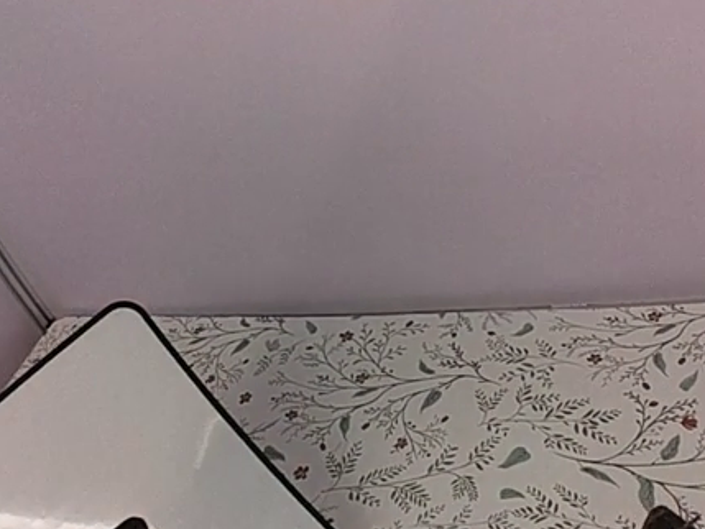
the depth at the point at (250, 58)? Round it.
approx. 54 centimetres

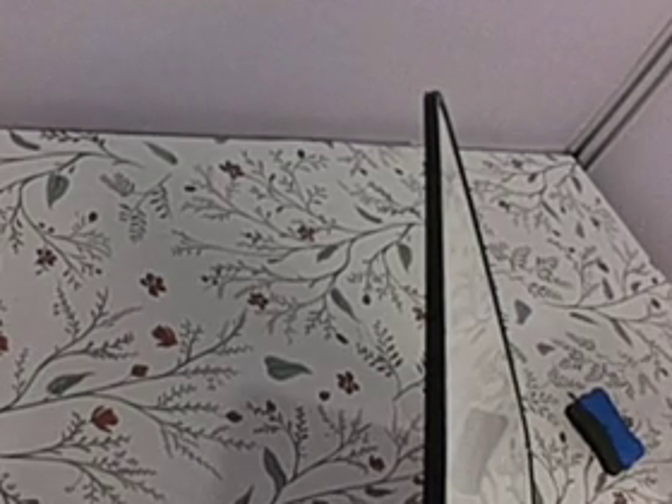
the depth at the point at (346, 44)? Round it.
approx. 65 centimetres

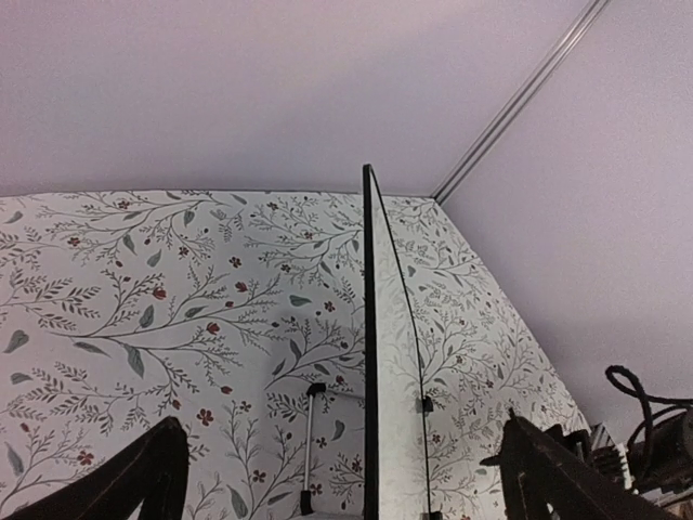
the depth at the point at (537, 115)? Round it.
approx. 75 centimetres

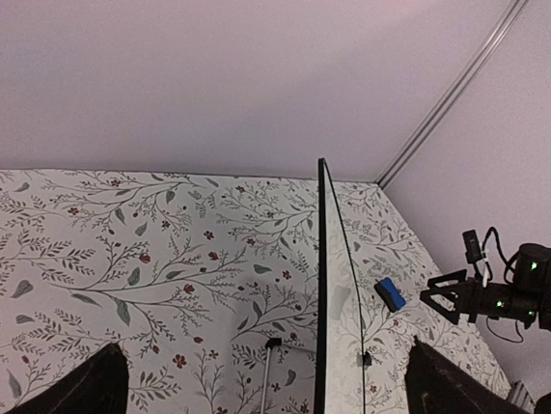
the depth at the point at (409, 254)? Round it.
approx. 77 centimetres

